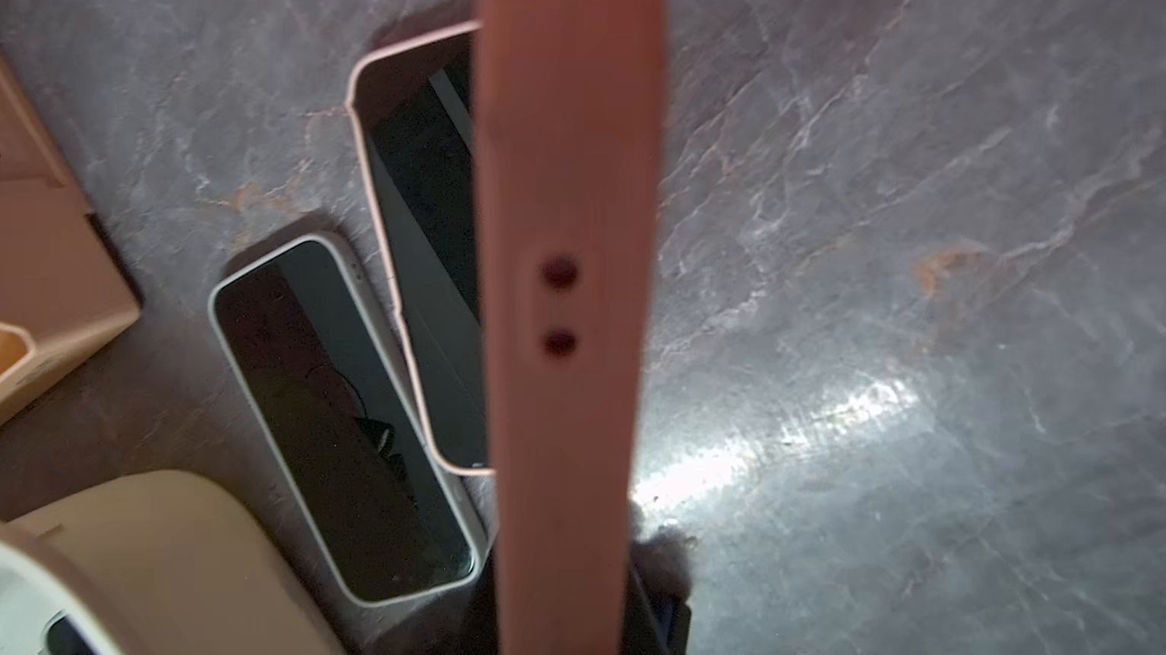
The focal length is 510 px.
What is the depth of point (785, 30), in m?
0.155
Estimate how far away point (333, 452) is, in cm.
22.2
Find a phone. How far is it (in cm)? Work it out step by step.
Pixel: (304, 335)
Edge pixels: (268, 255), (426, 594)
Size in pixels = √((426 - 268)² + (594 - 255)²) = 374 px
Physical size ≈ 15.2 cm
Depth = focal length · physical size / size in pixels = 510 · 15.2 / 374 = 20.7 cm
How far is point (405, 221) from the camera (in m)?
0.194
